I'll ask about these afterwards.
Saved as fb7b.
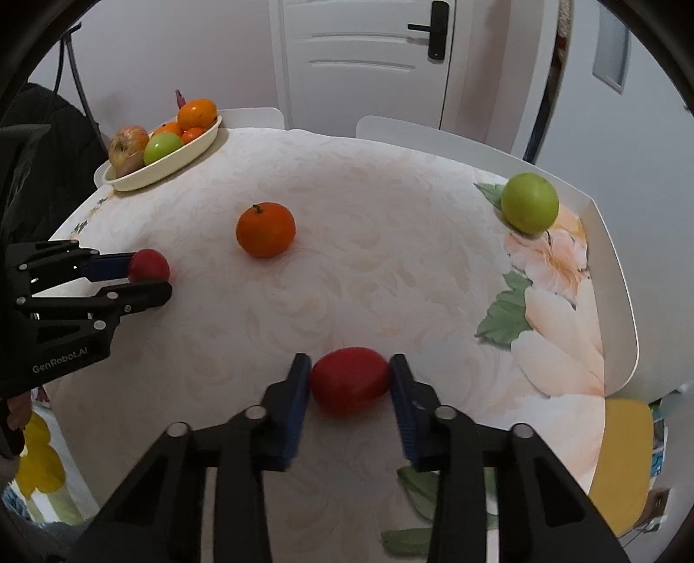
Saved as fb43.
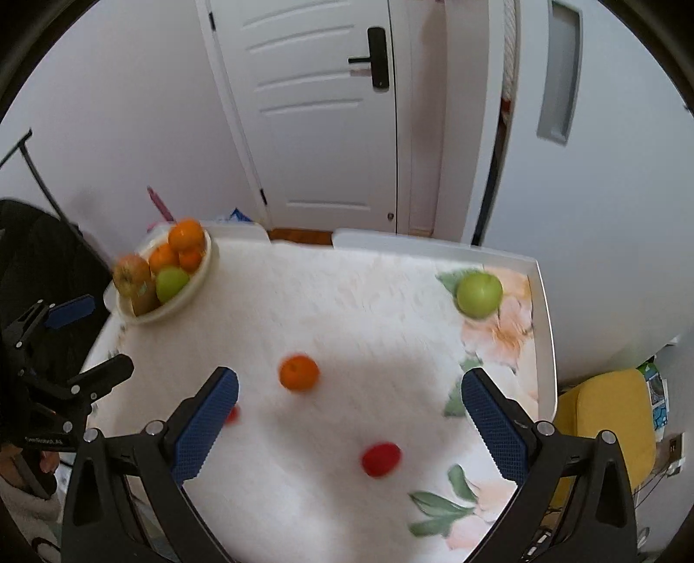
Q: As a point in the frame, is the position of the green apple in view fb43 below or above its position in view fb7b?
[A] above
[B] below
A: [B] below
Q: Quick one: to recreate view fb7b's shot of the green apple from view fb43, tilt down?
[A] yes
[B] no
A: [A] yes
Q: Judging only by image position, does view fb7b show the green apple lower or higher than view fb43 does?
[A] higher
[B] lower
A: [A] higher
